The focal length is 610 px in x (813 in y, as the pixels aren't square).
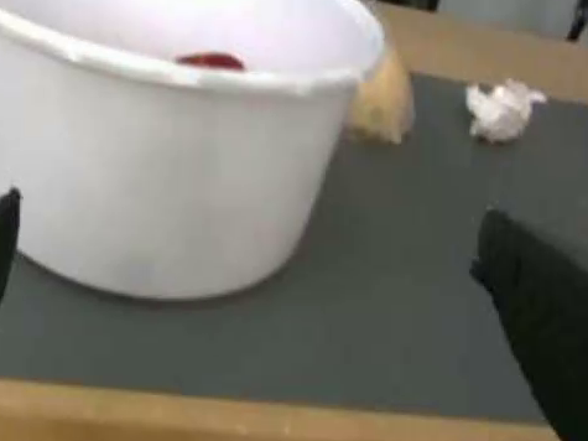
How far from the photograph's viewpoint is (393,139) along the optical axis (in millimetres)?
471

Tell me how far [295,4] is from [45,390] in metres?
0.236

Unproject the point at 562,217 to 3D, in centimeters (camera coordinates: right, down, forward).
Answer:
(18.5, -0.1, 45.4)

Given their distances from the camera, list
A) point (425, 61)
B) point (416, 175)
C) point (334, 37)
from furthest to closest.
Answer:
1. point (425, 61)
2. point (416, 175)
3. point (334, 37)

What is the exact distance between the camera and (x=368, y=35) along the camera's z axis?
12.32 inches

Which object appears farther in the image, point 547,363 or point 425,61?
point 425,61

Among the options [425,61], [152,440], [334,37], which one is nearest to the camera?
[152,440]

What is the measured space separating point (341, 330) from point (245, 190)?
0.255 ft

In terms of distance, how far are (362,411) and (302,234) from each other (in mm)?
105

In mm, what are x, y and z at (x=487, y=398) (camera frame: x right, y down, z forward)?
(86, 60, 287)

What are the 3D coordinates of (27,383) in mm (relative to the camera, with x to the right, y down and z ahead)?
(-100, 46, 215)

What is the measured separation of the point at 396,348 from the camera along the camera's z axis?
29.5 centimetres

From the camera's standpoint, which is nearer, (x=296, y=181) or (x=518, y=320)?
(x=518, y=320)

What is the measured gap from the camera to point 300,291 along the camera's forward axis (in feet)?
1.004

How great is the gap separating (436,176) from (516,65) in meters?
0.382

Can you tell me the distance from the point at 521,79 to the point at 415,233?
1.364ft

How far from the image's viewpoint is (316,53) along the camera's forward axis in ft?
1.170

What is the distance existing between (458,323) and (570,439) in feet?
0.715

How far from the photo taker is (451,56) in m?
0.739

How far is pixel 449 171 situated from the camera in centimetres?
46.7

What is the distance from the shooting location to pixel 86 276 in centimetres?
25.2

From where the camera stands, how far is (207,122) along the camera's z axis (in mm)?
222

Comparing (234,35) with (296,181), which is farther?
(234,35)
